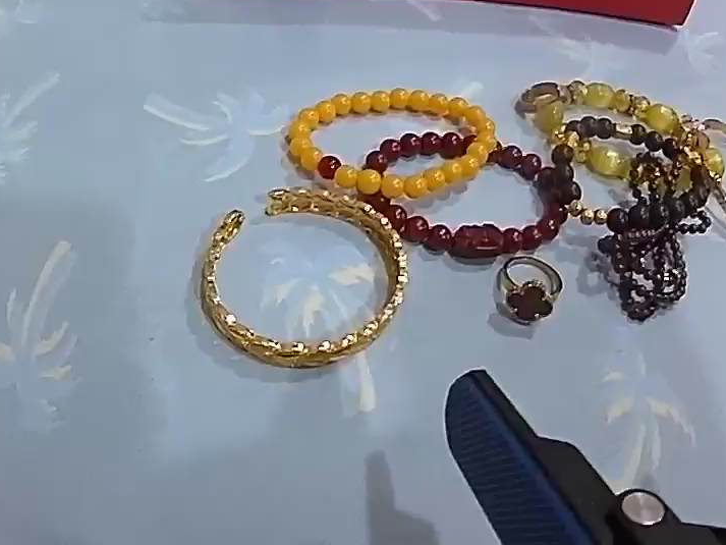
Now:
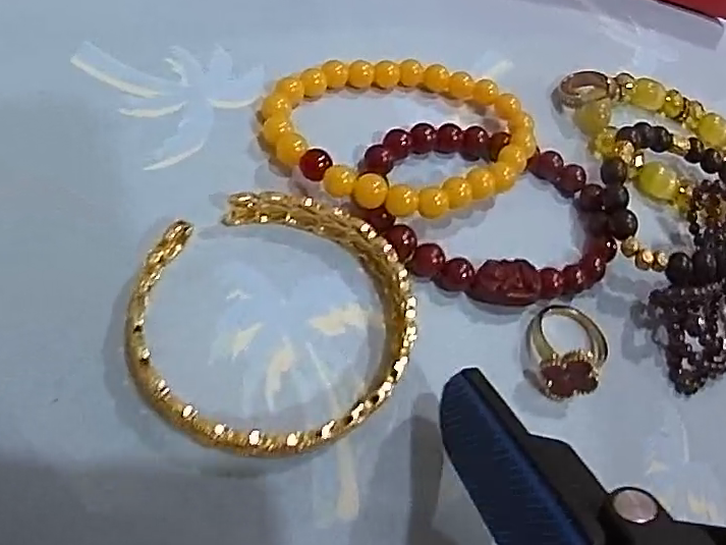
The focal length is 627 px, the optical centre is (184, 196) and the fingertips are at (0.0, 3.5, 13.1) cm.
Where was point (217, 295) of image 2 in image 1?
[264, 262]
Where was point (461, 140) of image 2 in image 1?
[439, 143]
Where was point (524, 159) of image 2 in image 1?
[487, 152]
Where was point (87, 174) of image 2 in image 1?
[162, 187]
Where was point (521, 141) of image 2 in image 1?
[484, 139]
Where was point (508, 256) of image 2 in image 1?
[478, 222]
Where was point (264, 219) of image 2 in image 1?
[295, 209]
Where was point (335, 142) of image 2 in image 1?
[343, 151]
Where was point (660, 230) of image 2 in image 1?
[609, 198]
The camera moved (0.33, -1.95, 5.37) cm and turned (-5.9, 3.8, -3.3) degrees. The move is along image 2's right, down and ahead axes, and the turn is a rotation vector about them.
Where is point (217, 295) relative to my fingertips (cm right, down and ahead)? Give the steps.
In image 1: (264, 262)
Lens distortion: small
Without the rotation = (264, 262) rotated by (5.9, -3.8, 3.3) degrees = (220, 200)
Shift in y = 200 - 295 = -95 px
Pixels from centre = 200 - 196 = 4 px
Depth = (focal length * move down - pixels from centre * move ahead) / shift = (627 * (-1.95) - 4 * 5.37) / (-95) = (-1222.65 - 21.48) / (-95) = -1244.13 / (-95) = 13.1 cm
Right of the camera = (x - centre x) * depth / focal length = (217 - 184) * 13.1 / 627 = 0.7 cm
Down from the camera = (y - centre y) * depth / focal length = (295 - 196) * 13.1 / 627 = 2.1 cm
From the fingertips = (right, down, depth) - fingertips = (0.7, 2.1, 13.1) - (0.0, 3.5, 13.1) = (0.7, -1.4, 0.0) cm
Would the fingertips close on that exact spot? maybe
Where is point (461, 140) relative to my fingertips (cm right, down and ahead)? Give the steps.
In image 1: (439, 143)
Lens distortion: large, but it mostly cancels out here
Without the rotation = (439, 143) rotated by (5.9, -3.8, 3.3) degrees = (399, 93)
Shift in x = 399 - 461 = -62 px
Pixels from centre = 399 - 184 = 215 px
Depth = (focal length * move right - pixels from centre * move ahead) / shift = (627 * 0.33 - 215 * 5.37) / (-62) = (206.91 - 1154.55) / (-62) = -947.64 / (-62) = 15.3 cm
Right of the camera ~ 7.2 cm
Down from the camera ~ -1.5 cm
From the fingertips = (right, down, depth) - fingertips = (7.2, -1.5, 15.3) - (0.0, 3.5, 13.1) = (7.2, -5.0, 2.2) cm
Would the fingertips close on that exact spot? no
